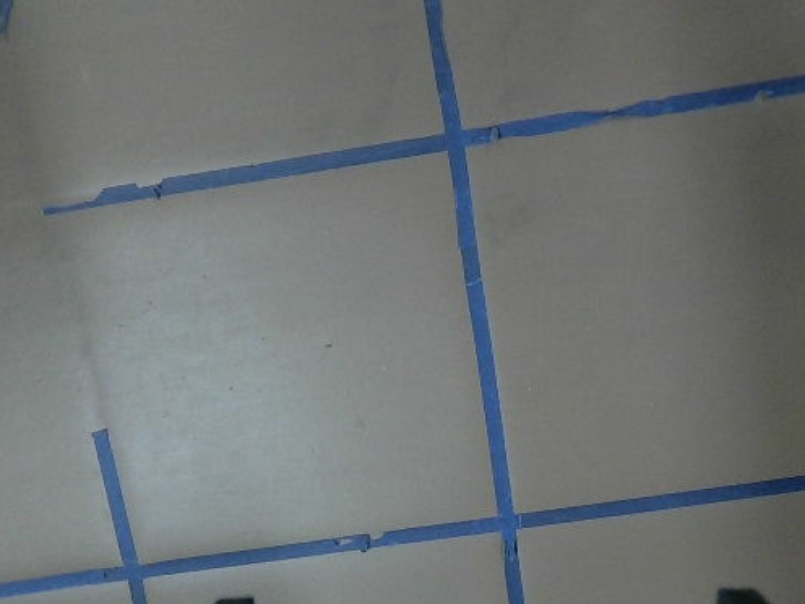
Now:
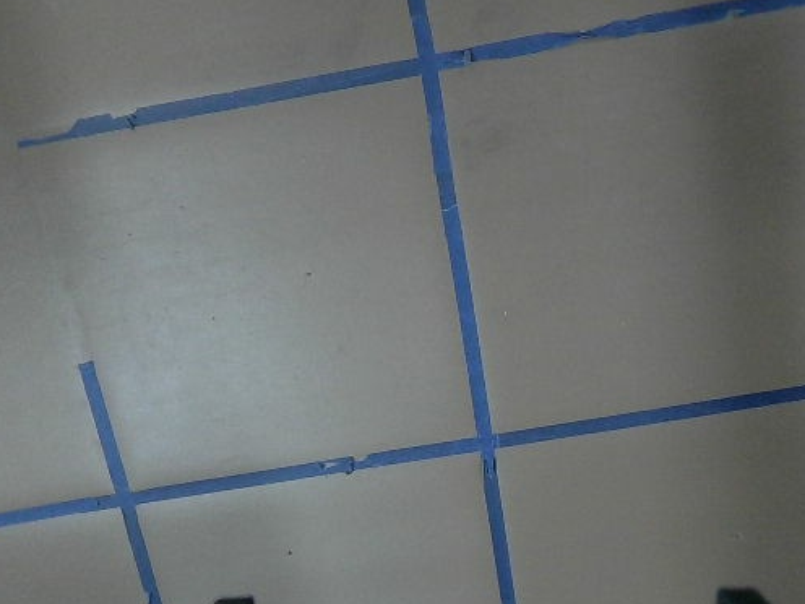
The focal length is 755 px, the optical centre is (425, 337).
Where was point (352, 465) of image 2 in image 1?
[368, 542]
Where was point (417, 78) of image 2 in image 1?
[444, 154]
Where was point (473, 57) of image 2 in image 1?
[500, 134]
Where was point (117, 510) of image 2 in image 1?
[124, 583]
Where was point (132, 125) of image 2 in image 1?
[157, 195]
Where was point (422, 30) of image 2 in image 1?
[450, 106]
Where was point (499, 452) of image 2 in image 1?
[520, 532]
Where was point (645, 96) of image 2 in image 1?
[673, 174]
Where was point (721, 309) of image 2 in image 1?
[751, 390]
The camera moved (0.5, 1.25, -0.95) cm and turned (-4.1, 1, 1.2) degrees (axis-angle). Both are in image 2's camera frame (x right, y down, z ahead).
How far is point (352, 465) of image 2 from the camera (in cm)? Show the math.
In image 1: (368, 542)
Lens distortion: small
Corrected for the turn = (368, 542) rotated by (4.1, -1, -1.2) degrees = (359, 487)
Parallax in y = 487 - 465 = 22 px
Pixels from centre = 487 - 337 = 150 px
Depth = (focal length × move down - pixels from centre × move ahead) / parallax = (755 × 1.25 - 150 × (-0.95)) / 22 = (943.75 - (-142.5)) / 22 = 1086.25 / 22 = 49.4 cm
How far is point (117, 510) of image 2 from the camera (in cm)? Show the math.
In image 1: (124, 583)
Lens distortion: small
Corrected for the turn = (124, 583) rotated by (4.1, -1, -1.2) degrees = (120, 532)
Parallax in y = 532 - 510 = 22 px
Pixels from centre = 532 - 337 = 195 px
Depth = (focal length × move down - pixels from centre × move ahead) / parallax = (755 × 1.25 - 195 × (-0.95)) / 22 = (943.75 - (-185.25)) / 22 = 1129 / 22 = 51.3 cm
